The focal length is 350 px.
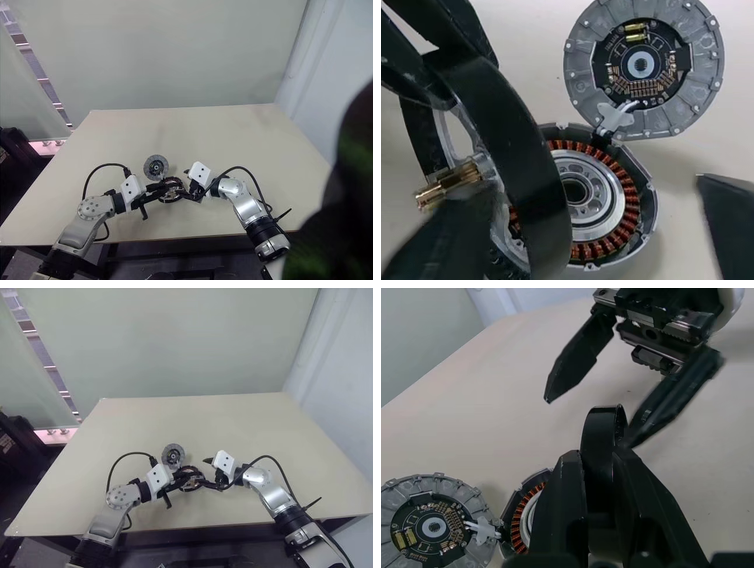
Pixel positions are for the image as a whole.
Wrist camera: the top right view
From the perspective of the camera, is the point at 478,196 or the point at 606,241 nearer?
the point at 478,196

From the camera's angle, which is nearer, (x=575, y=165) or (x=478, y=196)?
(x=478, y=196)

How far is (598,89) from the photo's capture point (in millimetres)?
208

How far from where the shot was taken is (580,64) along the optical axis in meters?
0.209

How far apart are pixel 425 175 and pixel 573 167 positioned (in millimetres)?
89

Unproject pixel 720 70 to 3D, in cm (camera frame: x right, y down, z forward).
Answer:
(8.4, -3.8, 19.4)

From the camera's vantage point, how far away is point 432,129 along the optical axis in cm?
11.9

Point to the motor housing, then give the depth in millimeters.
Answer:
(600, 205), 180 millimeters

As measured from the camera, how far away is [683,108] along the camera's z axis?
200 mm

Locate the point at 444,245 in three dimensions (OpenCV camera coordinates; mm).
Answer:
(-24, 21, 67)

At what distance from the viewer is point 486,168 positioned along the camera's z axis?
4.17 inches

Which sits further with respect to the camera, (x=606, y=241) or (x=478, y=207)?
(x=606, y=241)

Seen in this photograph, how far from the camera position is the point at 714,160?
249mm

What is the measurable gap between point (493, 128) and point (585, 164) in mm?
114

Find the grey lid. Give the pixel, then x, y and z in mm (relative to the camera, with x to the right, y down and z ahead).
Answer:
(645,59), at (45, -46, 204)

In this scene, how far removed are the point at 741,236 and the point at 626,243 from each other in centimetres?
9.2

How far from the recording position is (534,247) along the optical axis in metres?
0.093

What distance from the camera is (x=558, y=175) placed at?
0.092m

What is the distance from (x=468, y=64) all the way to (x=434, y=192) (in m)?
0.045

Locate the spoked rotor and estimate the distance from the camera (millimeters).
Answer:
(502, 177), 85 millimeters
